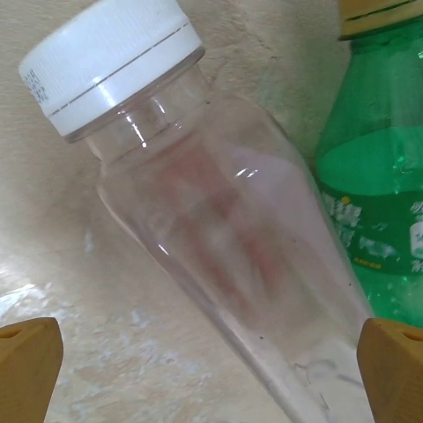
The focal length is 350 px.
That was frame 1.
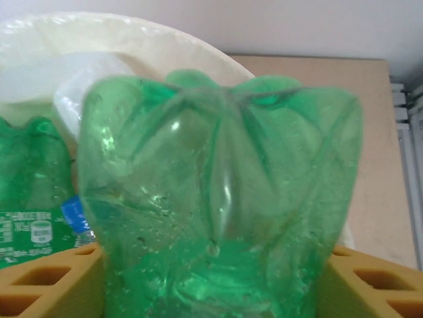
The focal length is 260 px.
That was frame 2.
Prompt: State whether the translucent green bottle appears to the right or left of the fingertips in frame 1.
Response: Right

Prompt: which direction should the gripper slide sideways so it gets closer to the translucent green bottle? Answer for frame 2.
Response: Left

